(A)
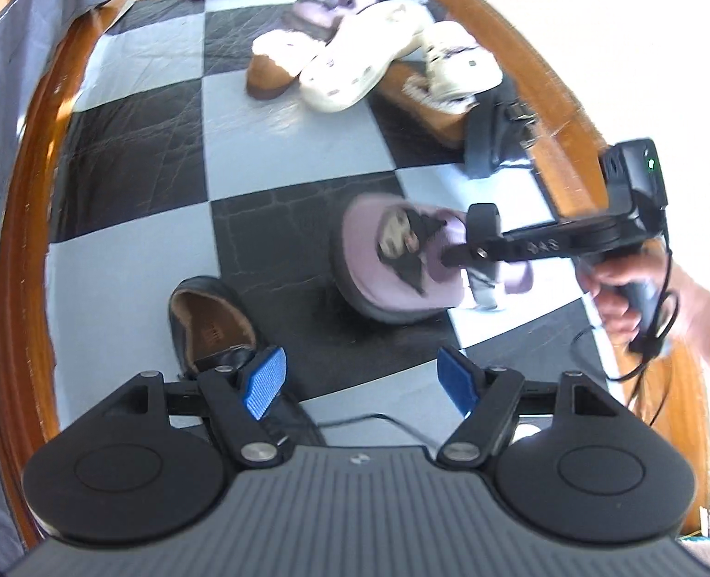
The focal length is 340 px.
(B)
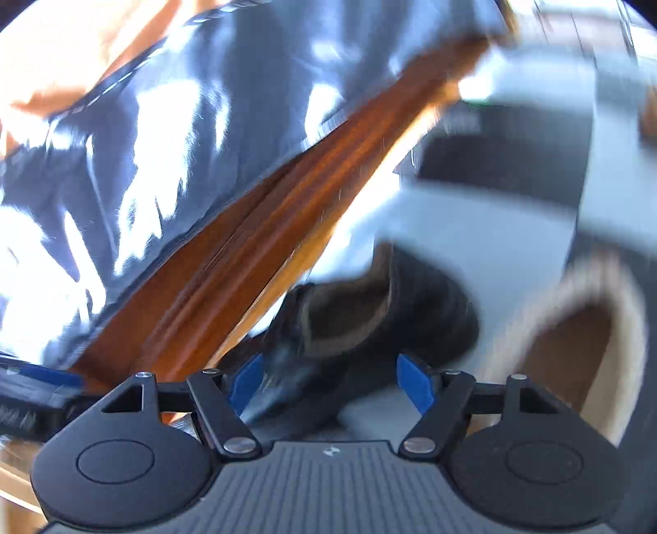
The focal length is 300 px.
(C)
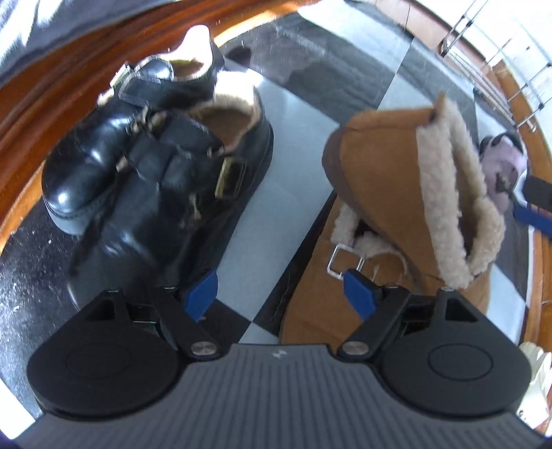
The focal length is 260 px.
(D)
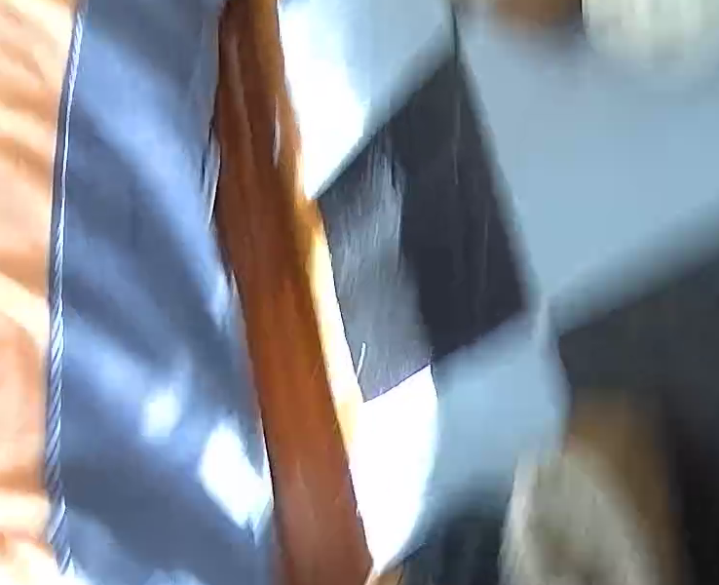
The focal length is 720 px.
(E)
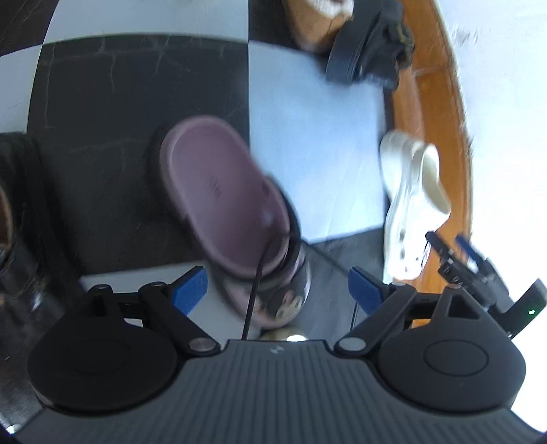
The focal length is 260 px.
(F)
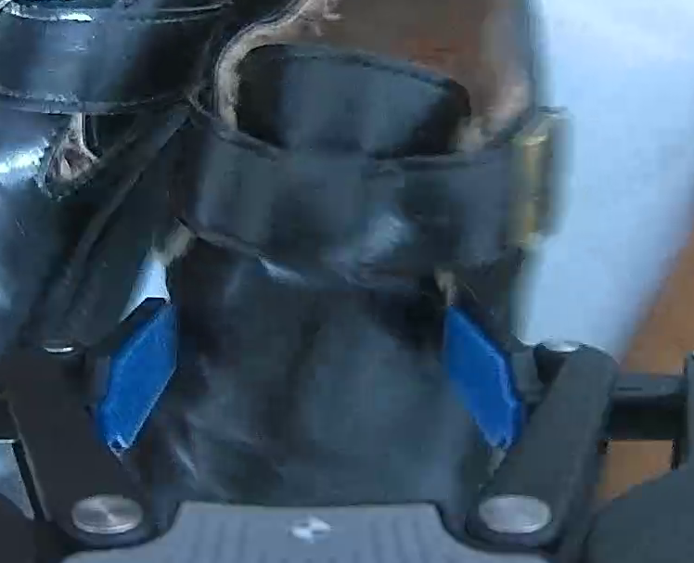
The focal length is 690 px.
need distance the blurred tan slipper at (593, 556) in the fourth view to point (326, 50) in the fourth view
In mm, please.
approx 612 mm

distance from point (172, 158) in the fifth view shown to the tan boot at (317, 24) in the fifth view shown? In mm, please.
Best guess: 253 mm.

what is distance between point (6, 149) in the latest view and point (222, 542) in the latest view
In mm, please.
I get 124 mm.

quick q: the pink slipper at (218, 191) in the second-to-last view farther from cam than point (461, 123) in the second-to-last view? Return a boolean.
False

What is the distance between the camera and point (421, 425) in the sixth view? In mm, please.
Roughly 140 mm from the viewpoint.

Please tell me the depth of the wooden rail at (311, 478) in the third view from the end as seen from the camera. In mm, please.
Roughly 749 mm.

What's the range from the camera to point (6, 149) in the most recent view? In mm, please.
Somewhere near 149 mm.

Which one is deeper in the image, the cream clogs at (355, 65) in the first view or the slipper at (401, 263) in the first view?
It's the cream clogs.

